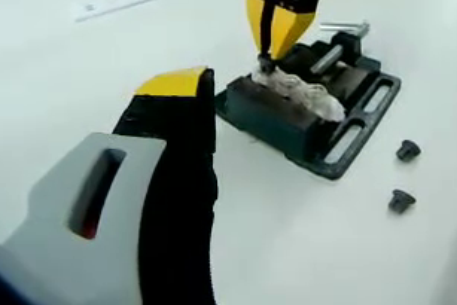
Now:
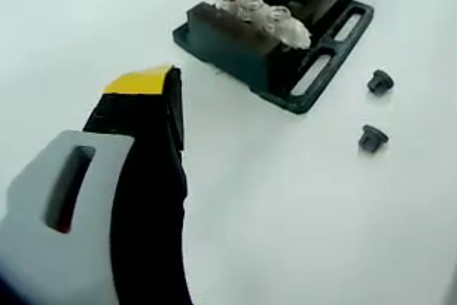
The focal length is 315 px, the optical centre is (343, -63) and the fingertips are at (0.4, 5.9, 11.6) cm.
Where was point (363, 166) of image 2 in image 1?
[391, 226]
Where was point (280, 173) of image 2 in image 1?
[315, 231]
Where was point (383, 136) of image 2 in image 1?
[411, 198]
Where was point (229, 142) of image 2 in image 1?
[265, 203]
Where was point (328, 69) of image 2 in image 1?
[359, 138]
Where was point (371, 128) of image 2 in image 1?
[400, 192]
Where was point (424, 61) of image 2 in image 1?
[448, 128]
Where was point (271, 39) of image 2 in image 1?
[309, 114]
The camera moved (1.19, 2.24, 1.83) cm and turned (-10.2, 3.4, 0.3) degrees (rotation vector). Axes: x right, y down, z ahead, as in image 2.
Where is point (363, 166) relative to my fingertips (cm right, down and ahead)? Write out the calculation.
Match in image 1: (391, 226)
Lens distortion: too large to triangulate
Depth: about 16.3 cm
Right of the camera: about 1.2 cm
Down from the camera: about 14.8 cm
Offset = (right, down, depth) - fingertips = (1.2, 14.8, 16.3) - (0.4, 5.9, 11.6) = (0.8, 8.9, 4.7) cm
Between the fingers? no
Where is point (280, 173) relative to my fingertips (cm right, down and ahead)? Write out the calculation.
Match in image 1: (315, 231)
Lens distortion: too large to triangulate
Depth: about 15.2 cm
Right of the camera: about -3.9 cm
Down from the camera: about 14.7 cm
Offset = (right, down, depth) - fingertips = (-3.9, 14.7, 15.2) - (0.4, 5.9, 11.6) = (-4.3, 8.8, 3.6) cm
Between the fingers? no
